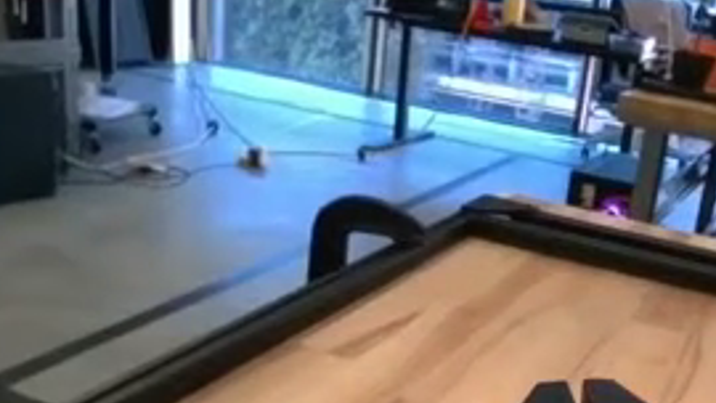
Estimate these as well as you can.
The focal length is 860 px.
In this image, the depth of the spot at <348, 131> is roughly 511.4 cm.
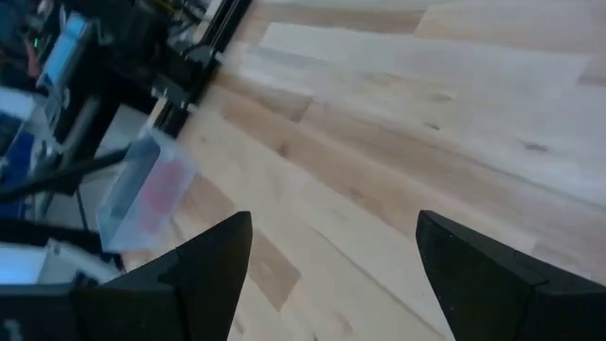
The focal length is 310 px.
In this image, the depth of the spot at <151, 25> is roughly 48.0 cm.
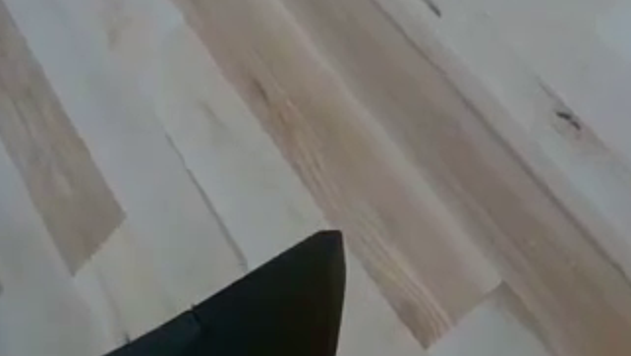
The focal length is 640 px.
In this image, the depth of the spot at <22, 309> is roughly 37.8 cm.
